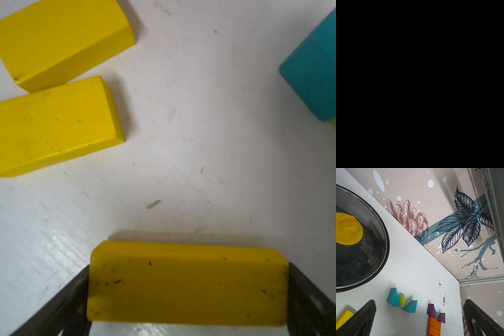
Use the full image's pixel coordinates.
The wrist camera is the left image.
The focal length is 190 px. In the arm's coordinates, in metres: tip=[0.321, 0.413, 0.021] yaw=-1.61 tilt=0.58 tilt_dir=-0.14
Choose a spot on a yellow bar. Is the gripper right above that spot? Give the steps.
Yellow bar: at (187, 288)
Going straight down, the gripper lands at: (190, 274)
Error right in the image ~ -0.003 m
Error up in the image ~ 0.002 m
Image right, in the arm's axes = (cos(yaw), sin(yaw)) = (cos(-1.61), sin(-1.61)) = (-0.039, -0.999)
Image up, in the arm's axes = (-sin(yaw), cos(yaw)) = (0.999, -0.039)
Move = error right * image right + error up * image up = -0.003 * (-0.039, -0.999) + 0.002 * (0.999, -0.039) = (0.002, 0.003) m
New position = tip + move = (0.321, 0.413) + (0.002, 0.003) = (0.323, 0.416) m
Distance to move = sqrt(0.002**2 + 0.003**2) = 0.004 m
Lined up (within 0.02 m)? 0.004 < 0.02, so yes
